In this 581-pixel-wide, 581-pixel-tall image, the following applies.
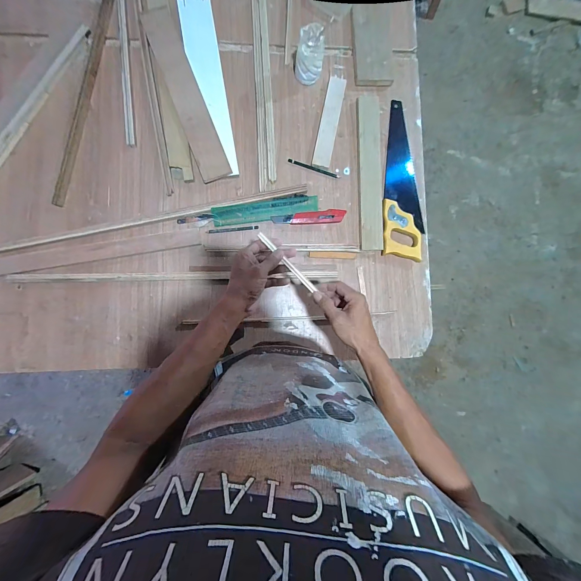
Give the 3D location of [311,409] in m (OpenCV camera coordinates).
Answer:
(0.023, 0.125, 0.292)

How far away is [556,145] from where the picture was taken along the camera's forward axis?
4.882 ft

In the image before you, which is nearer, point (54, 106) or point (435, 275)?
point (54, 106)

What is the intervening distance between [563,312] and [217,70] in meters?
1.965

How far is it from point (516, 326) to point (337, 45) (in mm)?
1546

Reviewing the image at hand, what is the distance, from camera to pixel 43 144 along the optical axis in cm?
63.8

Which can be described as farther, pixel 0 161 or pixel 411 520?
pixel 0 161

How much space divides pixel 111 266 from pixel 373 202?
64.4 centimetres

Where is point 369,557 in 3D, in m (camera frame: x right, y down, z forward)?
(0.047, 0.157, 0.164)

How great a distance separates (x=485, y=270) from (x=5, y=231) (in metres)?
1.891

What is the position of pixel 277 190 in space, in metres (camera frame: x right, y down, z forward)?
(-0.031, -0.241, 0.674)

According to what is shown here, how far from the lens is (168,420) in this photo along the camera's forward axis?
0.352 meters

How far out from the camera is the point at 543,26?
1516 mm

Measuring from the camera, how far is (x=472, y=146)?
59.46 inches

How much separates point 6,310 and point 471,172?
1.957 metres

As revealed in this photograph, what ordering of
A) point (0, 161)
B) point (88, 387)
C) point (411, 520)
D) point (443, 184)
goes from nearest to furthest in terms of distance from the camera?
point (411, 520)
point (0, 161)
point (88, 387)
point (443, 184)

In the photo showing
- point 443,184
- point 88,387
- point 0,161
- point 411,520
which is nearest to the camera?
point 411,520

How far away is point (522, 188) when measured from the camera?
1521mm

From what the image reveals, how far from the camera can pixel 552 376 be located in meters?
1.491

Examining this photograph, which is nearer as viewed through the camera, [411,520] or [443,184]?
[411,520]

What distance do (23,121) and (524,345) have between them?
2117mm

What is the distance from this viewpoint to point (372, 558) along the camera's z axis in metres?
0.164

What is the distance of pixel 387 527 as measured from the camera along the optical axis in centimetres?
18.1
